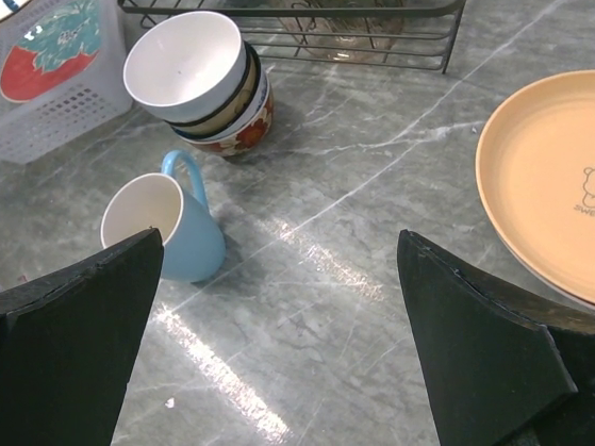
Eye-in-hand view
Tell me whether the jaws would still fall short of the light blue mug @ (152, 200) once pushed 0.21 m along their axis. Reply YES or NO. NO
Please report the left/right offset of the tan plate @ (550, 155) from the gripper. Reply in plain English. Lining my fingers up with the tan plate @ (550, 155) takes a sideways move of 0.218 m to the right.
How far away does the tan plate @ (550, 155) sit from the point where this was shot? Reply in plain English. The tan plate @ (550, 155) appears at a camera distance of 0.344 m.
Left or right of the gripper: the light blue mug @ (152, 200)? Reply in plain English. With respect to the fingers, the light blue mug @ (152, 200) is located on the left.
